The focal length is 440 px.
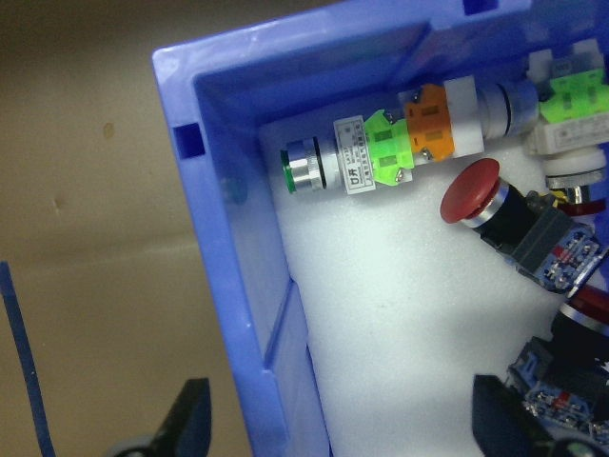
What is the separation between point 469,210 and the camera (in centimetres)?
22.3

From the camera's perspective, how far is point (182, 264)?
0.279m

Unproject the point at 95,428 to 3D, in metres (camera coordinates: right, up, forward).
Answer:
(-0.145, -0.137, 0.299)

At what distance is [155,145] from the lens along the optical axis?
26.8 centimetres

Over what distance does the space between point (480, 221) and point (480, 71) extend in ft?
0.259

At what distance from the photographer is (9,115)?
0.271 metres

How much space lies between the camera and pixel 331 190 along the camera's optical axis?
0.839 feet

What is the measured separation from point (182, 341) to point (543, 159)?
243mm

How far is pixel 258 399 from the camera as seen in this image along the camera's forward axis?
0.511ft

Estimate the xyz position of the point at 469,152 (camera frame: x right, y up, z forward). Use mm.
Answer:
(81, 38, 221)

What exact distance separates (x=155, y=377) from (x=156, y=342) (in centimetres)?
2.5

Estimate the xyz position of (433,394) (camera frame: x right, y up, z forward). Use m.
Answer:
(0.076, -0.102, 0.268)

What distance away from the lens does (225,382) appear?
0.941ft

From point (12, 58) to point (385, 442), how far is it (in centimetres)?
32.8

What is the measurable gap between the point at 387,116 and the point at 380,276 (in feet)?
0.308

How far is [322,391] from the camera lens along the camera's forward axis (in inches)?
10.73

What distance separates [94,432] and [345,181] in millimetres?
245

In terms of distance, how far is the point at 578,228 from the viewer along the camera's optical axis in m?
0.219
